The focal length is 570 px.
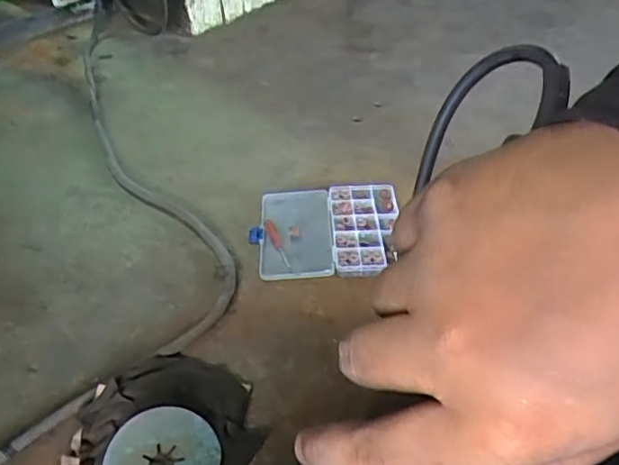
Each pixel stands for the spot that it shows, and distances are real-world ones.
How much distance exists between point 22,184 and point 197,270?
0.37 metres

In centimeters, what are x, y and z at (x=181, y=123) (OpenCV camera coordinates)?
(-21.9, -18.7, 97.9)

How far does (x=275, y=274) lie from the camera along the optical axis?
2.461ft

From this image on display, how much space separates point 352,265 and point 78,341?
1.135 ft

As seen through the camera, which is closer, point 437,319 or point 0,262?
point 437,319

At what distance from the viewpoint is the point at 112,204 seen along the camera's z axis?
88.2 cm

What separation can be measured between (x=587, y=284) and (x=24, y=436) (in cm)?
60.2

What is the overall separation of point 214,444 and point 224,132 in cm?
55.8

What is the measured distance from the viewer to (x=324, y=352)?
2.208 ft

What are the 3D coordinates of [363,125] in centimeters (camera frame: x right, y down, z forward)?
(9.3, -18.6, 99.2)

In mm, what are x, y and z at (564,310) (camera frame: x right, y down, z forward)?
(59, 18, 130)

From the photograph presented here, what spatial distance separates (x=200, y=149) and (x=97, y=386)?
0.46 m

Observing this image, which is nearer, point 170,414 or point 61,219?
point 170,414

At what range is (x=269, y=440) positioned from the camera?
57.9 cm

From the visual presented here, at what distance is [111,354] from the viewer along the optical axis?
26.34 inches

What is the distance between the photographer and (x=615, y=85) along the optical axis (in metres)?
0.14

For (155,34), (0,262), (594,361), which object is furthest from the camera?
(155,34)

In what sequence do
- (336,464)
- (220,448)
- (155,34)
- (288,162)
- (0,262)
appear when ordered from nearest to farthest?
(336,464) → (220,448) → (0,262) → (288,162) → (155,34)

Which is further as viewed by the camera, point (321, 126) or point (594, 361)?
point (321, 126)

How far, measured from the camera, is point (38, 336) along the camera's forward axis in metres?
0.69

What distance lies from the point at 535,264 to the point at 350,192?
2.358ft

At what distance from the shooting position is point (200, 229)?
818 millimetres

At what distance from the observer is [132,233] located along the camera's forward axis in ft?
2.71
